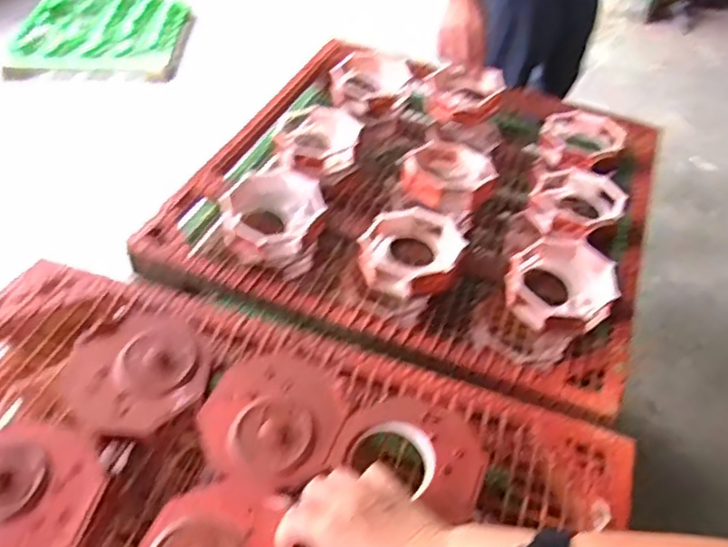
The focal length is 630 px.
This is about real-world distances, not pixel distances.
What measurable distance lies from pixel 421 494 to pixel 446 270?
0.953 ft

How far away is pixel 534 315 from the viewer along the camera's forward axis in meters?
0.713

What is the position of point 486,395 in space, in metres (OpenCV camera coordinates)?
(0.113, 0.112, 0.579)

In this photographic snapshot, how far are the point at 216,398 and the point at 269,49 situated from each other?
2.312 meters

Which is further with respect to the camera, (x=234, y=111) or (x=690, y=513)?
(x=234, y=111)

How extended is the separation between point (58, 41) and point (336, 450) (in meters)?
2.499

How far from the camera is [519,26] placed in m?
1.296

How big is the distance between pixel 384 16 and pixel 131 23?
3.321 feet

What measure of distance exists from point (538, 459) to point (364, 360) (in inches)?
7.10

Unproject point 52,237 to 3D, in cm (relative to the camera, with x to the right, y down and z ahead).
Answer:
(-90.0, -10.3, 190.5)

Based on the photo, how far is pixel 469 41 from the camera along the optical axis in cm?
102.5

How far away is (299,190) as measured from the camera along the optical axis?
0.806 m

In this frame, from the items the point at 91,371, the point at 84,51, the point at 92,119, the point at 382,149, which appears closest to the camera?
the point at 91,371

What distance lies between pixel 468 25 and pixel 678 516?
1076 millimetres

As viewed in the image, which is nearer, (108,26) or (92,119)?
(92,119)

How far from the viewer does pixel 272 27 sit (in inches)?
108.55

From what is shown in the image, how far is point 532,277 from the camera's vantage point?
2.573 feet

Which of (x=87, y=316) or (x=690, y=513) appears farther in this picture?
(x=690, y=513)

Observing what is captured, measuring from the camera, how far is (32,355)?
0.609 metres

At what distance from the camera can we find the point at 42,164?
209.1 centimetres

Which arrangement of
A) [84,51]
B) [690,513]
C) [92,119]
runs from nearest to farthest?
1. [690,513]
2. [92,119]
3. [84,51]

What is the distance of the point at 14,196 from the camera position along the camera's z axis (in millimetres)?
2021

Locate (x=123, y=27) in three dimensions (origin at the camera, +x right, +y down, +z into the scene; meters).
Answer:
(-0.948, -0.972, 2.583)
